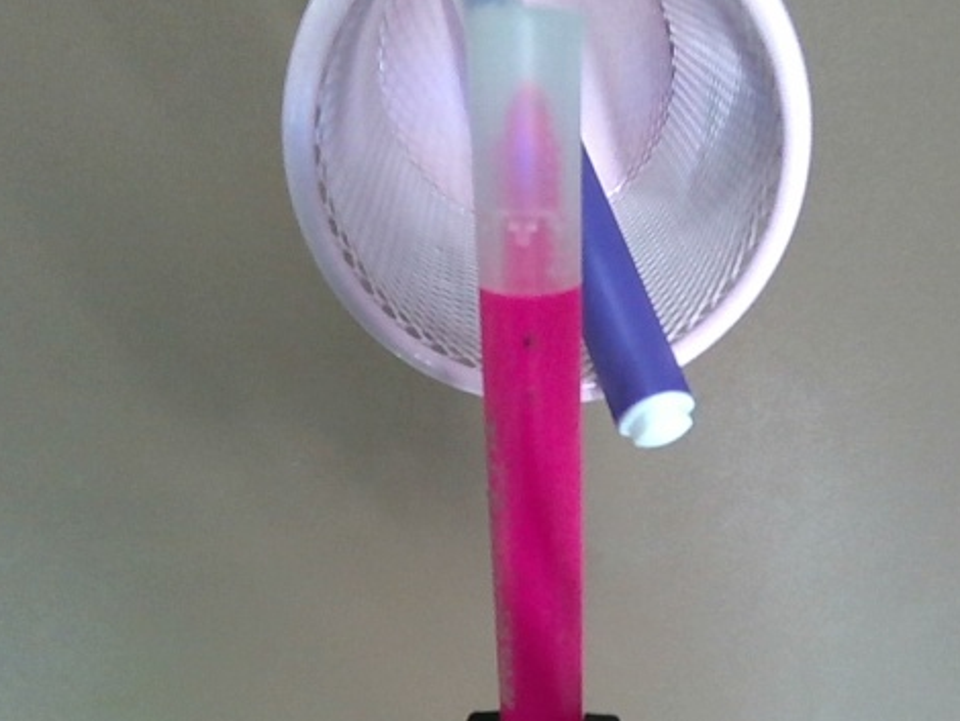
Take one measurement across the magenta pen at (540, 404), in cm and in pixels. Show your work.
True size ≈ 1.4 cm
Opposite edges: (484, 404), (578, 404)
Size in the image = 578 - 484 = 94 px
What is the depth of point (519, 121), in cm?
9.9
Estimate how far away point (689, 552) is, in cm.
32.8
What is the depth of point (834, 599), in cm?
35.9
